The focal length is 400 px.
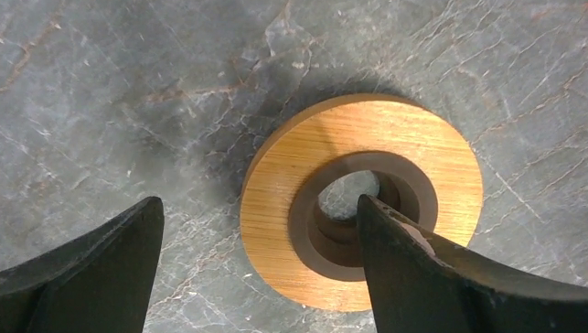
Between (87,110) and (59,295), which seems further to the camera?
(87,110)

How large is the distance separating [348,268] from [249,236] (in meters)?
0.046

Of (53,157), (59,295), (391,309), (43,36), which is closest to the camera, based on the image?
(59,295)

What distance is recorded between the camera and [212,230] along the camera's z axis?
0.187 metres

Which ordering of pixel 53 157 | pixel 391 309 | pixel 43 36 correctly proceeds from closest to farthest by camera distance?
pixel 391 309, pixel 43 36, pixel 53 157

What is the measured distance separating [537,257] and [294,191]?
5.77 inches

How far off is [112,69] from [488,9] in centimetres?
15.0

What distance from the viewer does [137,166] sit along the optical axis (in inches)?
6.62

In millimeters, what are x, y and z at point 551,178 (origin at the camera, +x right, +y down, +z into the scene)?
(122, 6, 197)

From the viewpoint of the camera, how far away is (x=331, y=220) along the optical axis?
187mm

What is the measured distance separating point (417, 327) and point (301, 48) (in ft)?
0.350

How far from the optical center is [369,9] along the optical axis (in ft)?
0.501

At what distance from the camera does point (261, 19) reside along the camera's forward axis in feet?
0.489

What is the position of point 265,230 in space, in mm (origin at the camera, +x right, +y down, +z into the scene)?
(-12, 26, 161)

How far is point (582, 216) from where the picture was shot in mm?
209

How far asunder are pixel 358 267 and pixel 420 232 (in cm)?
7.2

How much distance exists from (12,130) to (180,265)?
0.096m

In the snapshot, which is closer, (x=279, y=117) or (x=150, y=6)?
(x=150, y=6)

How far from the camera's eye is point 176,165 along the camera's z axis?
0.557 ft

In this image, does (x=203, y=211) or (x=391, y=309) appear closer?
(x=391, y=309)

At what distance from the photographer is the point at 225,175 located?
175 mm

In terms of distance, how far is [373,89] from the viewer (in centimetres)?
16.7

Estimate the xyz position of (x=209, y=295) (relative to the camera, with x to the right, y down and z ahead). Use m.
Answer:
(-0.044, 0.067, 0.203)
